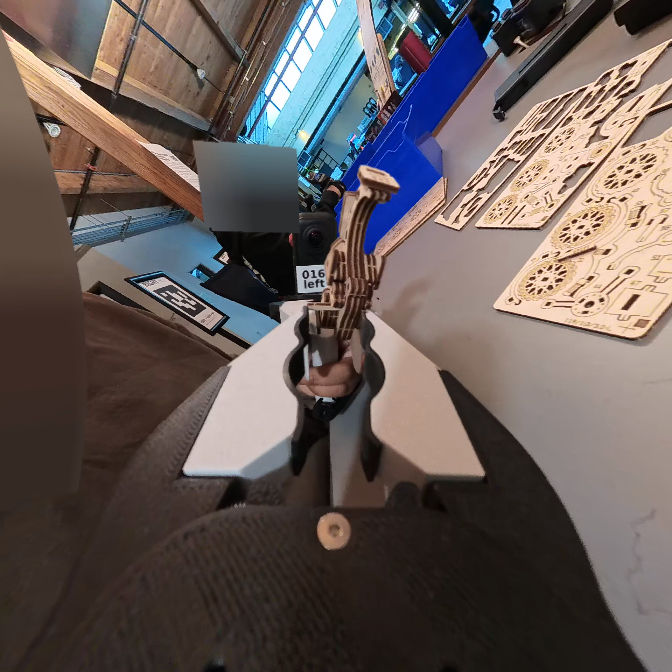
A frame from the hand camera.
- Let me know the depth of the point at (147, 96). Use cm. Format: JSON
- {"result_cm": 346.7}
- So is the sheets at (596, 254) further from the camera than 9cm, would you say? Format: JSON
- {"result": true}
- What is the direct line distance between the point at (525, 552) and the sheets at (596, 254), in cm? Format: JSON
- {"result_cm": 18.6}
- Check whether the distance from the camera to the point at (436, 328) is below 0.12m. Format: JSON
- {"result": false}
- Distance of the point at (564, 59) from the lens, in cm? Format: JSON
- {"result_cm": 35.1}
